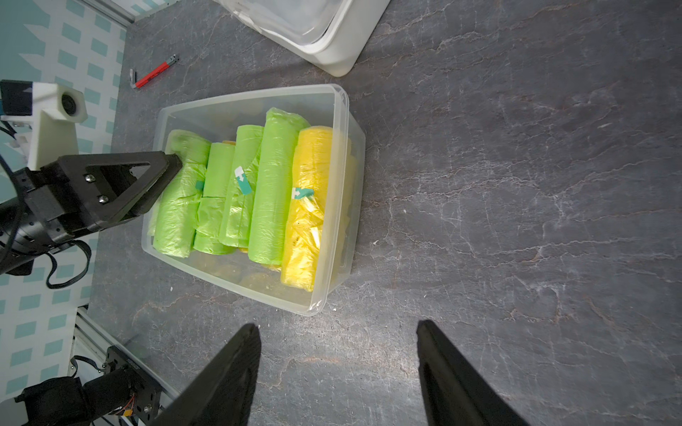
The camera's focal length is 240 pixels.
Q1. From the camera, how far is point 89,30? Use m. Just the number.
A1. 0.591

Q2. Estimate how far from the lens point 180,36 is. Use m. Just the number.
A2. 0.502

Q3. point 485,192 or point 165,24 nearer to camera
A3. point 485,192

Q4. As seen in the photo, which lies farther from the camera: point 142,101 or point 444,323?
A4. point 142,101

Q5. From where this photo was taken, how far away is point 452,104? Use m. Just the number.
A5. 0.253

